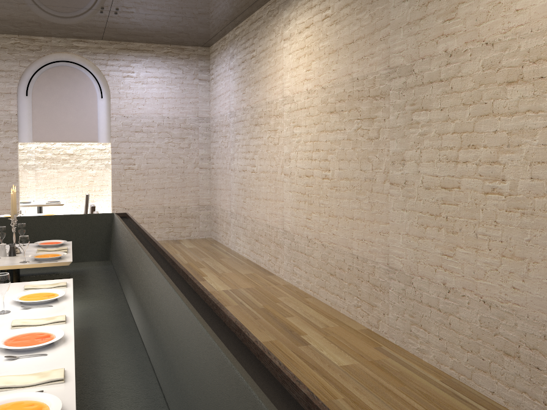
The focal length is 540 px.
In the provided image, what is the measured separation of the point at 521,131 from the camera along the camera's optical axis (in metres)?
3.44

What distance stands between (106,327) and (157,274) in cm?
98

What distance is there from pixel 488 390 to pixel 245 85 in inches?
240

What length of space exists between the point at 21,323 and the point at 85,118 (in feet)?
25.7

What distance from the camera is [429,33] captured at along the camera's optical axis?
424cm

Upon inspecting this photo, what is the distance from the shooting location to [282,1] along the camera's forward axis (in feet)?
23.2

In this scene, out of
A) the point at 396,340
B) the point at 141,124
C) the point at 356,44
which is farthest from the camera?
the point at 141,124

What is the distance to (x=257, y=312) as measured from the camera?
5856 millimetres

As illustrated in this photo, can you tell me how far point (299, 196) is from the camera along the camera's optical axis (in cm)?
677

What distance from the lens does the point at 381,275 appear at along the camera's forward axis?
5066 millimetres

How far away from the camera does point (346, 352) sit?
185 inches

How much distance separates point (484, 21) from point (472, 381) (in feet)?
8.32

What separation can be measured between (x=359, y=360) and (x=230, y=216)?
18.0 ft

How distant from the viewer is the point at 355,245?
5502mm

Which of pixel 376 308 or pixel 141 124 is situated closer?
pixel 376 308

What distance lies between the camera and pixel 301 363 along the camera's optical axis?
4.44 metres

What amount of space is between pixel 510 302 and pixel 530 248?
16.2 inches

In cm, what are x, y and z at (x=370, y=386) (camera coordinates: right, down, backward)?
(70, 131, -402)

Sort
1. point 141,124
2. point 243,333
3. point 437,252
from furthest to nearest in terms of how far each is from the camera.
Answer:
point 141,124, point 437,252, point 243,333

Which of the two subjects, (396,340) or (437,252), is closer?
(437,252)

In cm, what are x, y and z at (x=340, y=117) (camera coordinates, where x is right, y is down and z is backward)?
(71, -92, -568)

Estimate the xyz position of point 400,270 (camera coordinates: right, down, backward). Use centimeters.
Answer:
(110, 57, -478)

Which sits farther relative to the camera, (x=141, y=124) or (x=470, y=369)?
(x=141, y=124)
